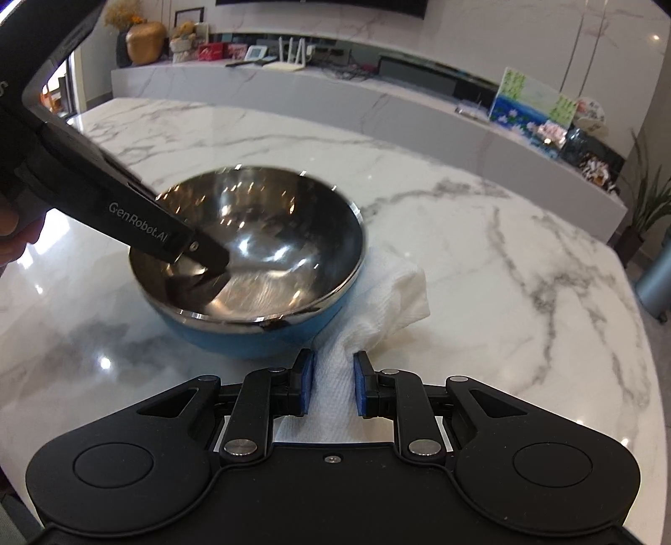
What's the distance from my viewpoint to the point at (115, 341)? About 17.2cm
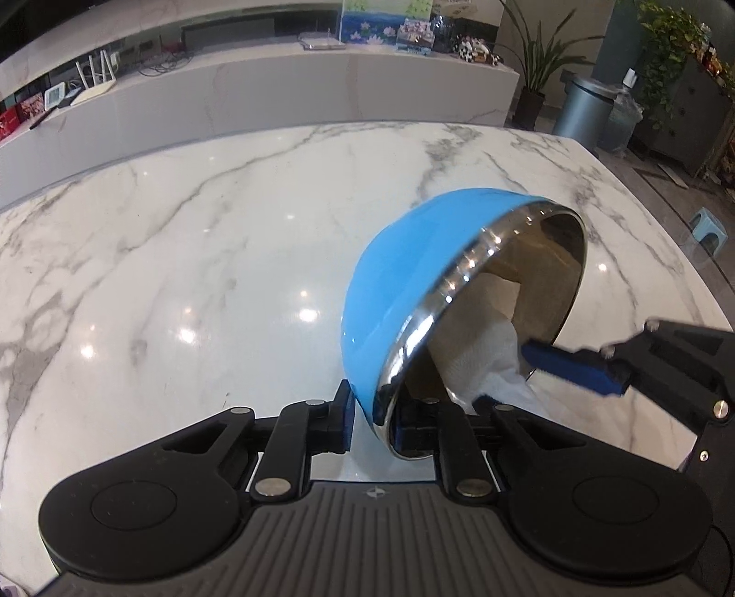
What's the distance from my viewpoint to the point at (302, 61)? About 99.3cm
